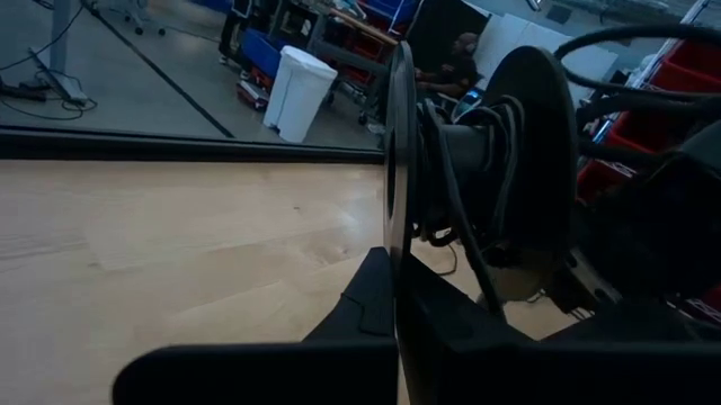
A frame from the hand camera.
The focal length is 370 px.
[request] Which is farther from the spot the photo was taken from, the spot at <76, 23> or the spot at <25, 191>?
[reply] spot at <76, 23>
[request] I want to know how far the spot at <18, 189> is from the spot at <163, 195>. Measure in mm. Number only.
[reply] 85
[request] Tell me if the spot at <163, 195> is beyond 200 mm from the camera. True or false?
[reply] true
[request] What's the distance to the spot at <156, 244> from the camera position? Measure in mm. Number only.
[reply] 240
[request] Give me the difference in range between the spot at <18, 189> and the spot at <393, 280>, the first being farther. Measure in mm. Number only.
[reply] 145
